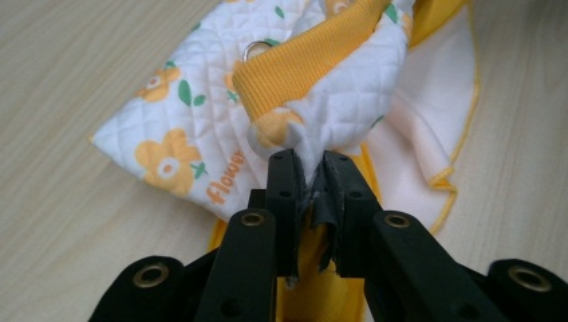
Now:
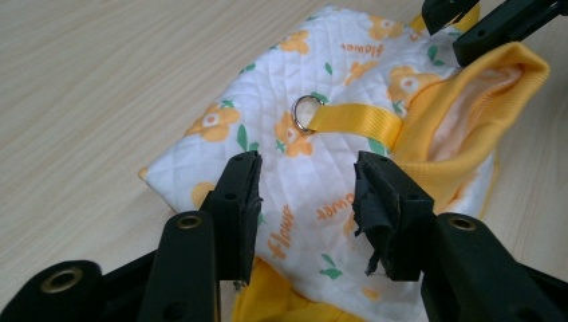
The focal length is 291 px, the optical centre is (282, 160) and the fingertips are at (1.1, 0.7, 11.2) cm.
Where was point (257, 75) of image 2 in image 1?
[203, 33]
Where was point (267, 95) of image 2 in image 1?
[213, 48]
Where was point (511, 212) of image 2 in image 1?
[498, 128]
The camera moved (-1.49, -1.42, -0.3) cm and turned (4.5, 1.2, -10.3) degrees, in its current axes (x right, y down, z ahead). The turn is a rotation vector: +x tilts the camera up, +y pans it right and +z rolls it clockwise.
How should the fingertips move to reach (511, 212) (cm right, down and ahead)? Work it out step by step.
Same point in image 1: (498, 128)
Lens distortion: small
With the camera's turn undone = (498, 128) rotated by (-4.5, -1.2, 10.3) degrees = (489, 189)
Disparity in y = 189 - 212 = -23 px
Pixels from centre = 189 - 160 = 29 px
Depth = (focal length * move down - pixels from centre * move ahead) / disparity = (291 * (-1.42) - 29 * (-0.3)) / (-23) = (-413.22 - (-8.7)) / (-23) = -404.52 / (-23) = 17.6 cm
Right of the camera: about 14.0 cm
Down from the camera: about 3.2 cm
From the fingertips = (right, down, depth) - fingertips = (14.0, 3.2, 17.6) - (1.1, 0.7, 11.2) = (12.9, 2.5, 6.4) cm
Is that point where the fingertips would close? no
